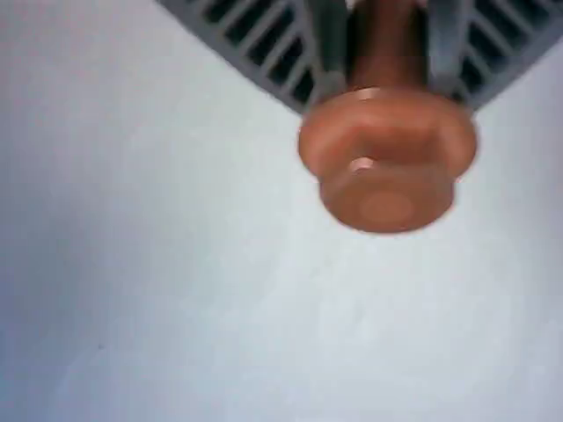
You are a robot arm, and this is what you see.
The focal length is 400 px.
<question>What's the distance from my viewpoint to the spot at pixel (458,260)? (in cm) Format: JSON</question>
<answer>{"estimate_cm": 24.0}</answer>
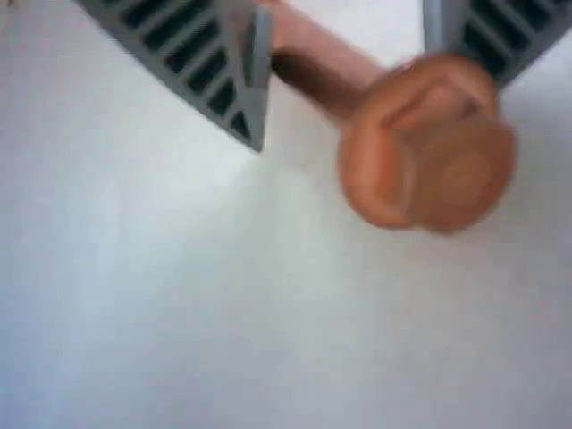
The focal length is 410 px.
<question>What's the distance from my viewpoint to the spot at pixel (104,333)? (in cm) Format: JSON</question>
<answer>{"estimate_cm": 12.0}</answer>
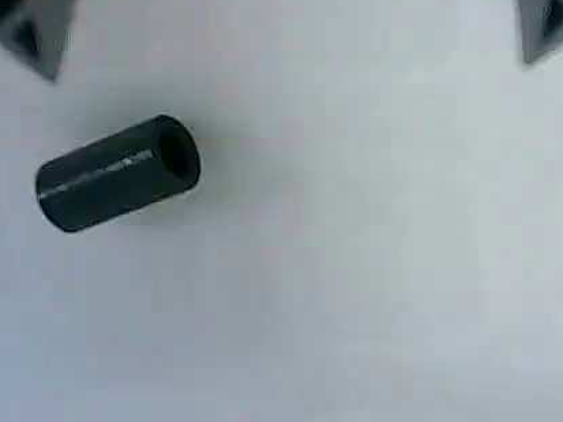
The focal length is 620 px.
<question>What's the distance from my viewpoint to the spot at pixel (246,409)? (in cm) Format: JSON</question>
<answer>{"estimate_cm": 24.7}</answer>
